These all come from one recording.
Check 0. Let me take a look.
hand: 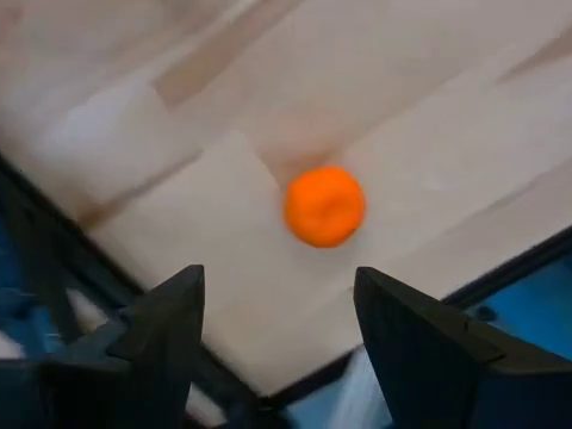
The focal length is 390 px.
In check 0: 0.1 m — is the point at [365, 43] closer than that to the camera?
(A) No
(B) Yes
A

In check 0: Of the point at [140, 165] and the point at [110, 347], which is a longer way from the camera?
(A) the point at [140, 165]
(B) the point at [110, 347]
A

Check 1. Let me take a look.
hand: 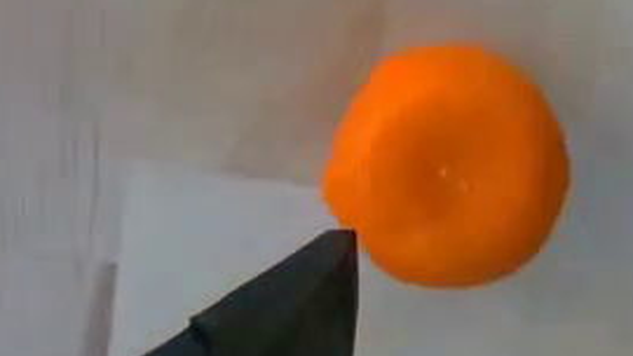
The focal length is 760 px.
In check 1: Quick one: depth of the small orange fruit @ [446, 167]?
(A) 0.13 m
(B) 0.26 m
A

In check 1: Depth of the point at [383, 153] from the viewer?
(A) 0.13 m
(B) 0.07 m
A

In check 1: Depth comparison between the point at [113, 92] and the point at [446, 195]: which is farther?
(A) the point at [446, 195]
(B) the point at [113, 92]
B

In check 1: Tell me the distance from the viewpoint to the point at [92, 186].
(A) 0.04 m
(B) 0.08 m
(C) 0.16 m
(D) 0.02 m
C

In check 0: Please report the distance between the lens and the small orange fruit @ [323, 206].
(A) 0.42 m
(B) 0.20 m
B

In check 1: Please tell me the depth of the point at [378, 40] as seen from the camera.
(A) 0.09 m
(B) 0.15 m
B

